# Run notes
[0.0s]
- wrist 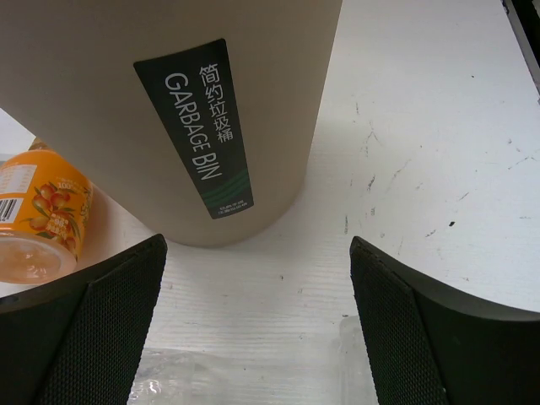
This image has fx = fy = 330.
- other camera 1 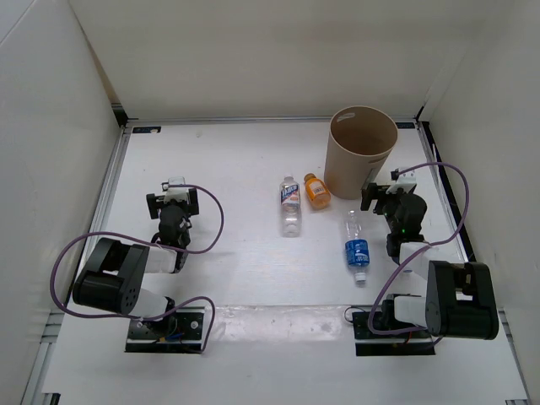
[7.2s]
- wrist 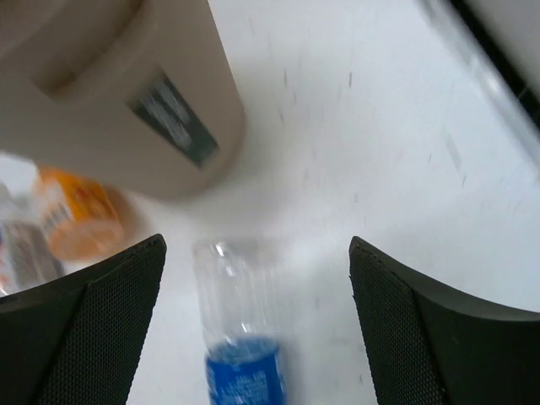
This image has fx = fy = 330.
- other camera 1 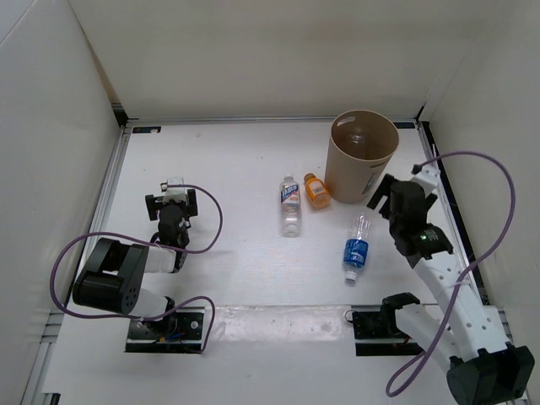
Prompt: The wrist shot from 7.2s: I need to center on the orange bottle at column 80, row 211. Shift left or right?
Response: left

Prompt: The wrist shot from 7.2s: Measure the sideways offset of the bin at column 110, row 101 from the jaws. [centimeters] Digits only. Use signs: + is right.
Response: -7.9

